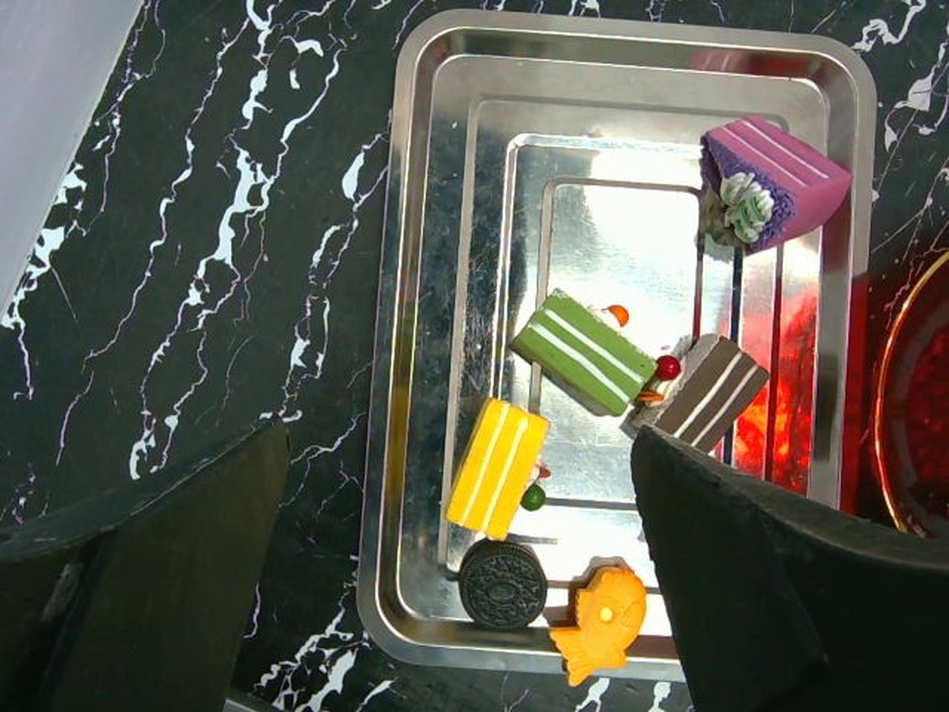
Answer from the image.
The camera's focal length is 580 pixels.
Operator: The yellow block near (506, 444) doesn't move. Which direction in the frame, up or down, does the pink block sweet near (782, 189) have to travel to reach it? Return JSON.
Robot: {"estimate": "down"}
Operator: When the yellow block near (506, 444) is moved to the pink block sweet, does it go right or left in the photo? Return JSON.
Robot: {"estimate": "right"}
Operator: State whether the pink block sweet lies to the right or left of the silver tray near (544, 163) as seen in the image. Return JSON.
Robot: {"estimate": "right"}
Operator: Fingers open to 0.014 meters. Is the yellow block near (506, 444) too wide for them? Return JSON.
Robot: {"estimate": true}
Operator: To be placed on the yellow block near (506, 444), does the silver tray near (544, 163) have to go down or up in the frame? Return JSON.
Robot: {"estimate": "down"}
